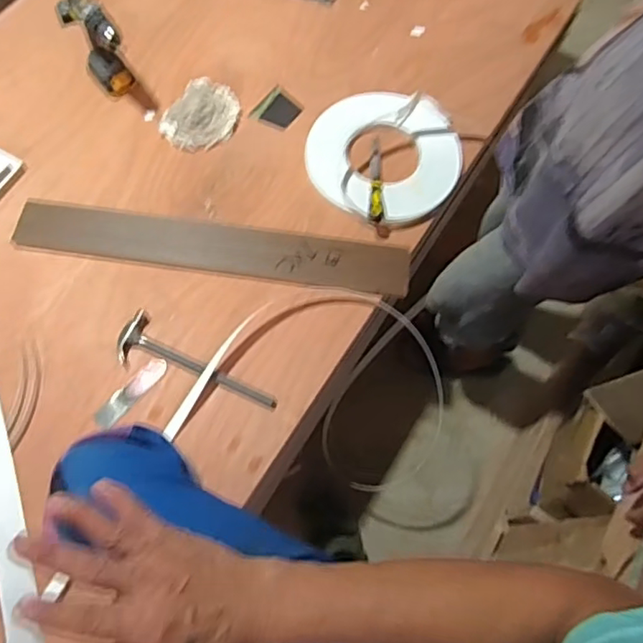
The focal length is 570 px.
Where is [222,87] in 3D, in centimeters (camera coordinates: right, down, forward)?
(-23.0, -54.2, 126.9)

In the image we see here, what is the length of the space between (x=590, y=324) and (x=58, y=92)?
4.297 feet

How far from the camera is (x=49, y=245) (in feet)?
3.662

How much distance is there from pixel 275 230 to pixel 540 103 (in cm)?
52.9

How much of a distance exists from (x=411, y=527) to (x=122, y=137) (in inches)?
44.01

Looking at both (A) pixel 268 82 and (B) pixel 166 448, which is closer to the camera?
(B) pixel 166 448

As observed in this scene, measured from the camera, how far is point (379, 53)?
53.88 inches

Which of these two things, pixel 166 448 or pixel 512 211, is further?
pixel 512 211

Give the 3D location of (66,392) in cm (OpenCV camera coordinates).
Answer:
(-46.4, 12.8, 101.3)

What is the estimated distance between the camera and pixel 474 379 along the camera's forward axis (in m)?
1.560

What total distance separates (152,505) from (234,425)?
0.460 metres

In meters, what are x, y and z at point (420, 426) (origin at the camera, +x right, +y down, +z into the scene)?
(0.239, 0.256, 1.468)

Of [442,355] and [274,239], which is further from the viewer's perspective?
[442,355]

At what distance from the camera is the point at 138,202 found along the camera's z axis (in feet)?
3.824

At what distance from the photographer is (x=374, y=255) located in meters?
1.115

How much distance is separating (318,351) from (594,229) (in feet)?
1.681

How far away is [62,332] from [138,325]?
0.143 meters

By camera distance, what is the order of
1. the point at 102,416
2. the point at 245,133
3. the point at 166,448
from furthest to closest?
the point at 245,133, the point at 102,416, the point at 166,448

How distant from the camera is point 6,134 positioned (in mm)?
1203

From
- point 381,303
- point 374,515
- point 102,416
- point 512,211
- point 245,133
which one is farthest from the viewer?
point 374,515

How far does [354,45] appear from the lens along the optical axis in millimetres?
1377

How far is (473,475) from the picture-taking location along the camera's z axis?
1.411m

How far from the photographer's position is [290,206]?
3.897 ft
